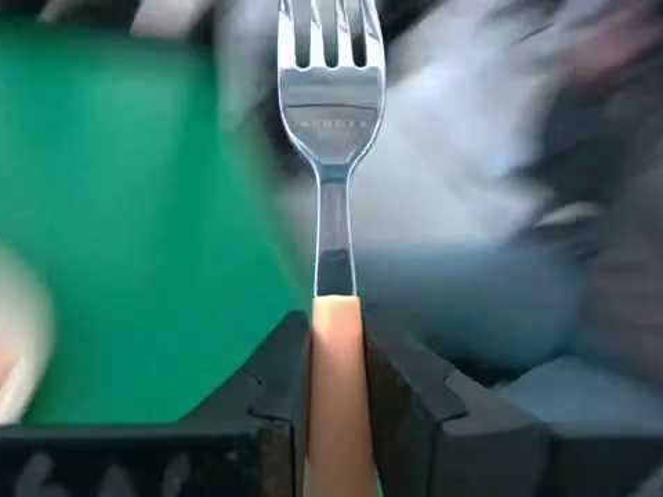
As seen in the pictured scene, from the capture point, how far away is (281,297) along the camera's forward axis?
1.066ft

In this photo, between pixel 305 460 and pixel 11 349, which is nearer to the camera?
pixel 305 460

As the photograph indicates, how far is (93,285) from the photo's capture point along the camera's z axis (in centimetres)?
27.1

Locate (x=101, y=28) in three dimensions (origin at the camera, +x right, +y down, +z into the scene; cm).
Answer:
(-23.5, -22.5, 43.7)

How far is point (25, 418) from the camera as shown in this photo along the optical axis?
21.0cm

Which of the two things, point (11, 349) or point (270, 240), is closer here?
point (11, 349)

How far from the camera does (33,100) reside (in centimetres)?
34.8

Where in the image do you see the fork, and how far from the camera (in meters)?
[329,207], 0.107 meters

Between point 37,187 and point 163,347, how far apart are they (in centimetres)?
15.2

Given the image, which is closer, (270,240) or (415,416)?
(415,416)

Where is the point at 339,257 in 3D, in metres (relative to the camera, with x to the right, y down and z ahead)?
(0.001, 0.002, 0.105)

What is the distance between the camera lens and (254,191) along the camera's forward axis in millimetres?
388

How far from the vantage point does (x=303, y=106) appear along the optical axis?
112mm

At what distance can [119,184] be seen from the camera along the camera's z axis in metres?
0.331

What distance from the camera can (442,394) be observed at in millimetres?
67

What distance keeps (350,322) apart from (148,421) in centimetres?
19.3

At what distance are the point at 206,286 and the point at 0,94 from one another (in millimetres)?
236

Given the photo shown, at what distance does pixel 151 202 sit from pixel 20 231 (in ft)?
0.299
